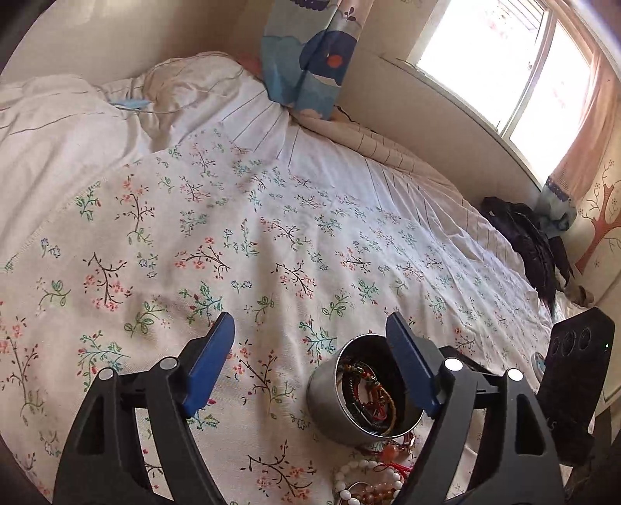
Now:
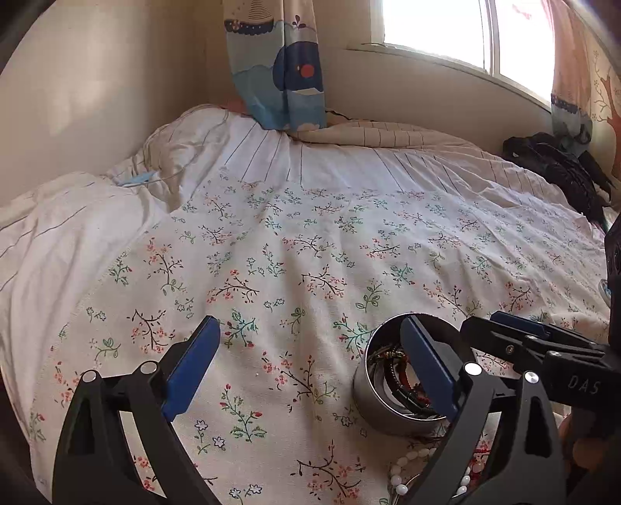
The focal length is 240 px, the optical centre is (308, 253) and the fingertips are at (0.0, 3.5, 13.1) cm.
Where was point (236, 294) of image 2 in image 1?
[208, 265]
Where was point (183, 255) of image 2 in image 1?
[157, 203]
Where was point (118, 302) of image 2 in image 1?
[78, 240]
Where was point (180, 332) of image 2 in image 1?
[139, 292]
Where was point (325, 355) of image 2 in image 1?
[290, 355]
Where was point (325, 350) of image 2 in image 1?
[290, 350]
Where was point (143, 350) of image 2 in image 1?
[94, 304]
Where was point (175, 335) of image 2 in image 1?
[132, 293]
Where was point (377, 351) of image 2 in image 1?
[341, 362]
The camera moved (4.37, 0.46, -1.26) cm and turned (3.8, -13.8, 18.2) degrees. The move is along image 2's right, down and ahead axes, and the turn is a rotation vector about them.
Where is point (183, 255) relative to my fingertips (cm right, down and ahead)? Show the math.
Match in image 1: (157, 203)
Lens distortion: too large to triangulate
Depth by eye ~ 29.2 cm
Right of the camera ~ -16.8 cm
Down from the camera ~ 0.4 cm
From the fingertips = (right, down, depth) - fingertips = (-16.8, 0.4, 29.2) - (0.0, 3.5, 13.1) = (-16.8, -3.1, 16.1) cm
If I closed now, would that point be between the fingertips? no
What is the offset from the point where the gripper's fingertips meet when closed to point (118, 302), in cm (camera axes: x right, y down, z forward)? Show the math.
Match in image 1: (78, 240)
Lens distortion: too large to triangulate
Depth by eye ~ 19.0 cm
Right of the camera ~ -19.9 cm
Down from the camera ~ 5.2 cm
From the fingertips = (right, down, depth) - fingertips = (-19.9, 5.2, 19.0) - (0.0, 3.5, 13.1) = (-19.9, 1.7, 5.9) cm
If I closed now, would that point be between the fingertips? no
